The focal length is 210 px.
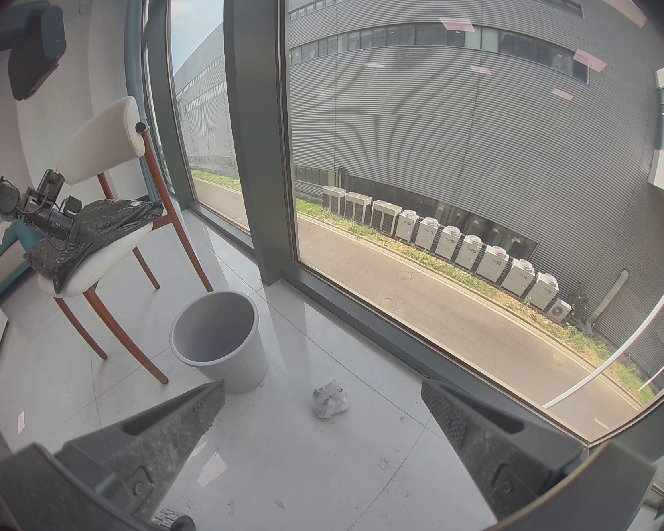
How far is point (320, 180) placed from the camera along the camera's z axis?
66.3 cm

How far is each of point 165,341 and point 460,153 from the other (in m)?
1.082

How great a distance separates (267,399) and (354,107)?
2.742 ft

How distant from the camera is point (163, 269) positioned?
96.7 centimetres

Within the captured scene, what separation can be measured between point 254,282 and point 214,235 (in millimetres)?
629

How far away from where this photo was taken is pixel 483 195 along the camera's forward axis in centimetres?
38.9

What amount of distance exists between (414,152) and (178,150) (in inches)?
75.43

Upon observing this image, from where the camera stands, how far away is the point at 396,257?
1.976ft

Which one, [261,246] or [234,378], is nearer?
[234,378]

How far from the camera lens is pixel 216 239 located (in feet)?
3.992

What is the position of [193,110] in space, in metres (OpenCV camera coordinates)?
(-0.924, -1.085, 1.068)

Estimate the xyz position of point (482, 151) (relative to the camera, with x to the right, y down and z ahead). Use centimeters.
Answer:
(31.0, -24.0, 35.0)

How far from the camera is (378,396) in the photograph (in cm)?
52.9

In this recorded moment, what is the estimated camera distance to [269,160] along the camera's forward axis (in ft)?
2.106

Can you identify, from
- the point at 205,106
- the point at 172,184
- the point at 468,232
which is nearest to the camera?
the point at 468,232

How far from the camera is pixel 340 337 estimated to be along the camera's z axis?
0.693 meters

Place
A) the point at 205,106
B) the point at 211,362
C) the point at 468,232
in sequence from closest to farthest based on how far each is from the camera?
1. the point at 211,362
2. the point at 468,232
3. the point at 205,106

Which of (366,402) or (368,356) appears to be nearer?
(366,402)

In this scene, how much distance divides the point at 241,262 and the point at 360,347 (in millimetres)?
737

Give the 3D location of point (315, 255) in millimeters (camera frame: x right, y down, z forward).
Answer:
(-65, -42, 849)

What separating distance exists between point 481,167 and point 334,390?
2.027 ft

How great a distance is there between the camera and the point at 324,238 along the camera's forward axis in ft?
2.533

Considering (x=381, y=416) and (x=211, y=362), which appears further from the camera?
(x=381, y=416)
